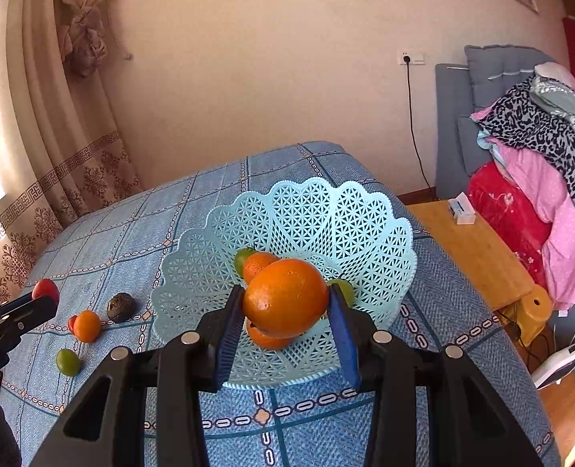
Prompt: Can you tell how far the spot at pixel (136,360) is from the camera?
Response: 6.7 cm

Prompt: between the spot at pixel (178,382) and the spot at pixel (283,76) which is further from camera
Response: the spot at pixel (283,76)

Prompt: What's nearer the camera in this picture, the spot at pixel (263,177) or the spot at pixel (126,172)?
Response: the spot at pixel (263,177)

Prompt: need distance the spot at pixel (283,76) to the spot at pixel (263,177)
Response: 82.7 cm

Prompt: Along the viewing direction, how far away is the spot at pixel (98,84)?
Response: 74.4 cm

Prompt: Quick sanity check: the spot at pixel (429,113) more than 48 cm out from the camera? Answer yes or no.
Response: yes

